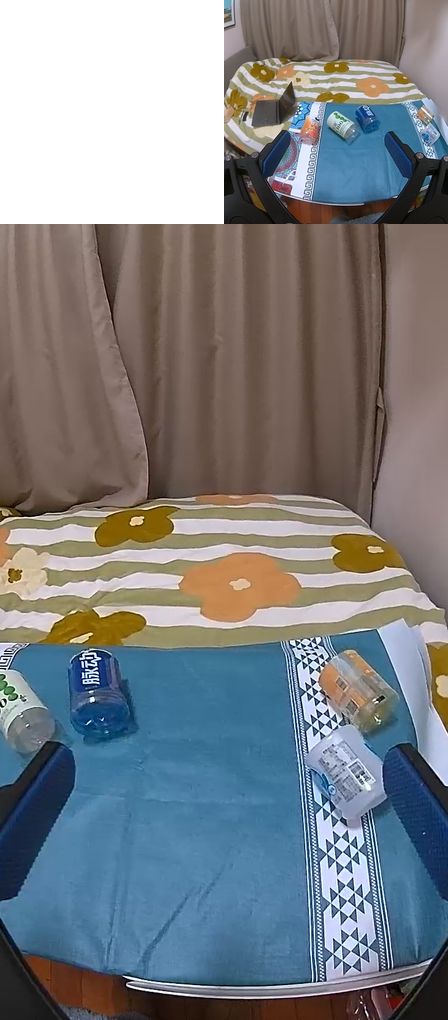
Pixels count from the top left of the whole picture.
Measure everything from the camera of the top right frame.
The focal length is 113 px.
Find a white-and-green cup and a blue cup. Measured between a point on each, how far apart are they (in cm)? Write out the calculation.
White-and-green cup: pixel (342, 126), depth: about 35.3 cm
Blue cup: pixel (367, 118), depth: about 37.4 cm
Offset in the image plane: about 9.0 cm
Depth offset = 37.4 - 35.3 = 2.1 cm
Straight-line distance = sqrt(offset in the image plane^2 + depth offset^2) = sqrt(9.0^2 + 2.1^2) = 9.2 cm
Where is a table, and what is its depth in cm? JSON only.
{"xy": [357, 166], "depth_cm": 30.2}
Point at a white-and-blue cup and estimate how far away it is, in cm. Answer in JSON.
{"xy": [429, 135], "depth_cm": 31.0}
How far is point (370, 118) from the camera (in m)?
0.372
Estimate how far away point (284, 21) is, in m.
1.033
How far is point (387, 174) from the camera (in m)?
0.269
